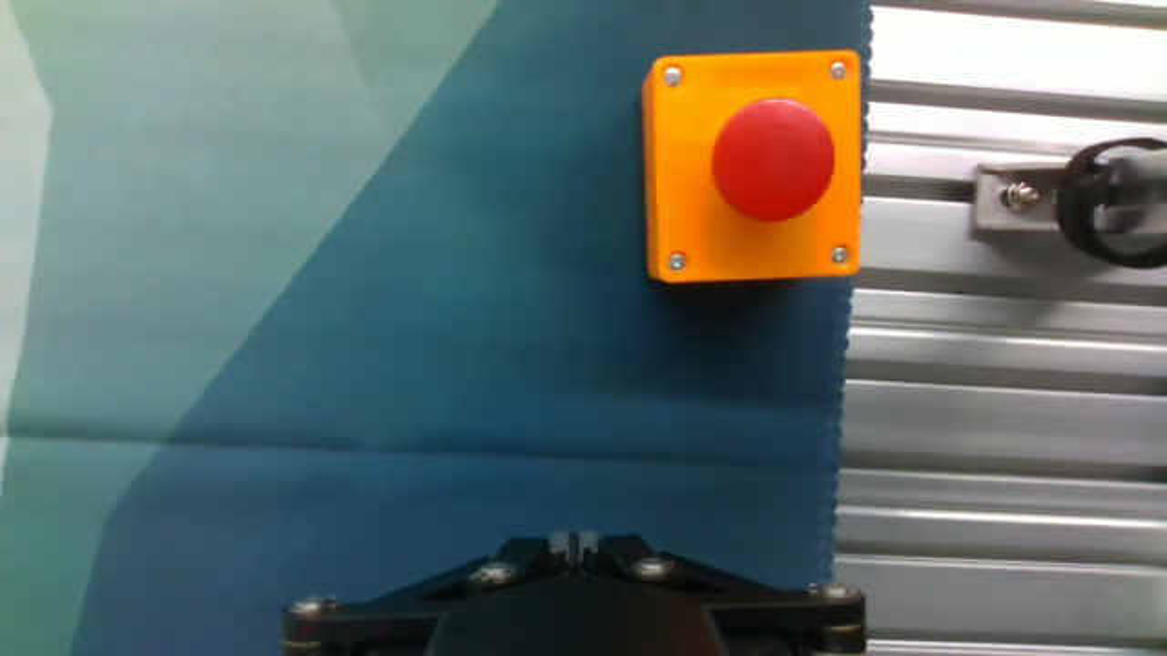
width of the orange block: 7.5 centimeters.
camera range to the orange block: 26.6 centimeters.
